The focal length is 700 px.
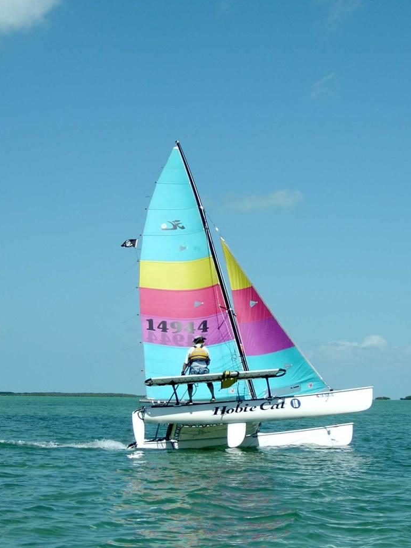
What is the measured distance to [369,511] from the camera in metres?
13.9

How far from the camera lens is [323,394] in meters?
23.4

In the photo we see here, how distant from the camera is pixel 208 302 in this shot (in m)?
26.5

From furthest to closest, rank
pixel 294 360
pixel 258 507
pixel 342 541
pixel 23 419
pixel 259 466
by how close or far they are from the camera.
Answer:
pixel 23 419 → pixel 294 360 → pixel 259 466 → pixel 258 507 → pixel 342 541

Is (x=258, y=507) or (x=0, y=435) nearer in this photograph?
(x=258, y=507)

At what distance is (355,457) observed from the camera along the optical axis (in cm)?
2322

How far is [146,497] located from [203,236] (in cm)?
1340

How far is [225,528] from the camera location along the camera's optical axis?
481 inches

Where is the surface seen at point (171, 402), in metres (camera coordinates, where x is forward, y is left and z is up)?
(25.29, 1.23, -4.65)

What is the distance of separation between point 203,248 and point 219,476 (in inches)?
419

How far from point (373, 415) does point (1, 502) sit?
64183mm

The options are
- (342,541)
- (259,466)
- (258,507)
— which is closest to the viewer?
(342,541)

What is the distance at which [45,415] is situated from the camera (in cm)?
6501

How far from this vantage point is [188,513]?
13.5 m

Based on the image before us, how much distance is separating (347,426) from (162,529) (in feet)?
46.8

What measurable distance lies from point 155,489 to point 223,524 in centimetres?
416

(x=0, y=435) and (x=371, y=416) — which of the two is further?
(x=371, y=416)

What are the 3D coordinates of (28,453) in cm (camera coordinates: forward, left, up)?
(2449, 621, -630)

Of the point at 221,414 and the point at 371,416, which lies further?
the point at 371,416

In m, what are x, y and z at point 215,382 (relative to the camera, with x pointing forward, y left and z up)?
(26.76, -0.37, -4.15)

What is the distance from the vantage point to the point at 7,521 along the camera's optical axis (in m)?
12.7

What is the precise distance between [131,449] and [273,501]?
11978mm

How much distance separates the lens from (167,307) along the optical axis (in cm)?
2642
